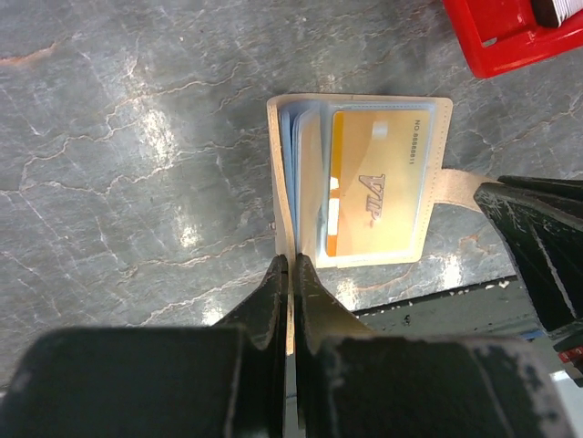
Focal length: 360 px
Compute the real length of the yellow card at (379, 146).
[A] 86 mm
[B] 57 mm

[A]

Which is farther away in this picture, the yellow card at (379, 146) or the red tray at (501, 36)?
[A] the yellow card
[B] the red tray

[A]

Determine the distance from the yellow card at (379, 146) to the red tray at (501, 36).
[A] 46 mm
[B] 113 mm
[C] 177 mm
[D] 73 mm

[D]

